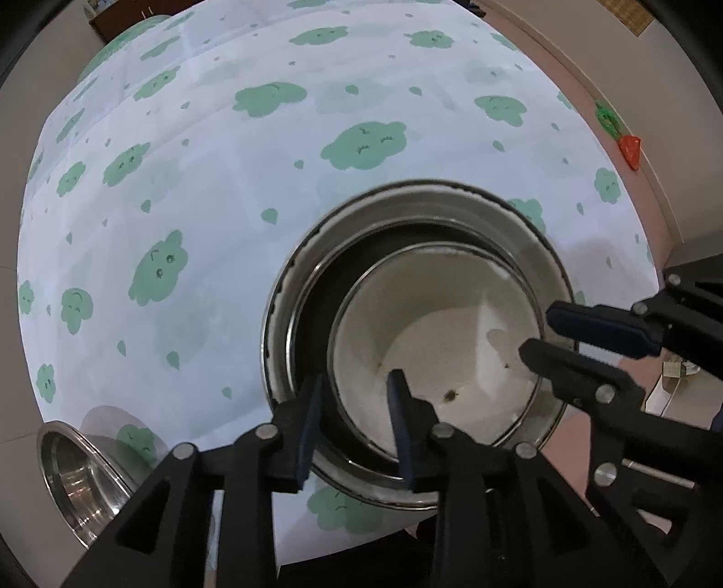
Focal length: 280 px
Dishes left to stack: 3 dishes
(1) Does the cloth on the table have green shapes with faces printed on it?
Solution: Yes, it has green cloud-like shapes with little faces.
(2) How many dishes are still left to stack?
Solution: There are 3 dishes left to stack.
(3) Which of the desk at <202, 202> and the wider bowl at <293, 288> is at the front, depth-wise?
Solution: The wider bowl
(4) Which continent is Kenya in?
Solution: Kenya is in Africa.
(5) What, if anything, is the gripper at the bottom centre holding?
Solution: Nothing clearly held; its fingers are open
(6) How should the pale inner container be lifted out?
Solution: Pinch its rim and lift straight up
